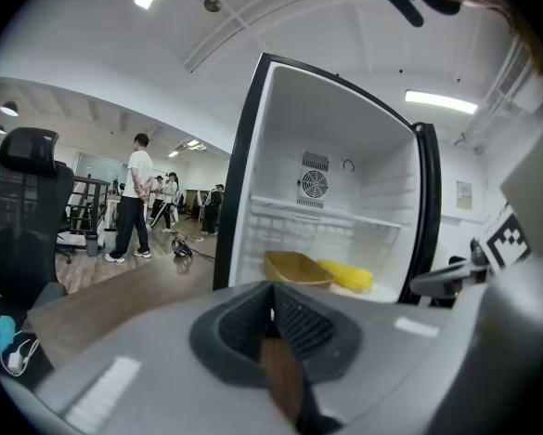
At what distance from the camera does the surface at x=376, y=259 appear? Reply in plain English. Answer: As far as I can tell, the surface at x=376, y=259 is 13.1 inches from the camera.
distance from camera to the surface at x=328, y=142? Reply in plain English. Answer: From where the picture was taken, the surface at x=328, y=142 is about 15.3 inches away.
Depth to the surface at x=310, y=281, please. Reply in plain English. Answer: Along the camera's viewing axis, the surface at x=310, y=281 is 11.8 inches out.
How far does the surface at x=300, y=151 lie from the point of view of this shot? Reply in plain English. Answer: The estimated depth of the surface at x=300, y=151 from the camera is 15.6 inches.
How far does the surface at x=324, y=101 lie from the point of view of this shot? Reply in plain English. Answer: In this image, the depth of the surface at x=324, y=101 is roughly 9.0 inches.
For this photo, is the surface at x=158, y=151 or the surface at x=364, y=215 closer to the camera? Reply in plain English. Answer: Out of the surface at x=158, y=151 and the surface at x=364, y=215, closest to the camera is the surface at x=364, y=215.
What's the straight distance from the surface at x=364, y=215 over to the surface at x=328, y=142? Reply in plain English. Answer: Taking depth into account, the surface at x=364, y=215 and the surface at x=328, y=142 are 10.1 inches apart.
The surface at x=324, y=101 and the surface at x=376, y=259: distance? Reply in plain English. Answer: The vector from the surface at x=324, y=101 to the surface at x=376, y=259 has a length of 16.3 inches.
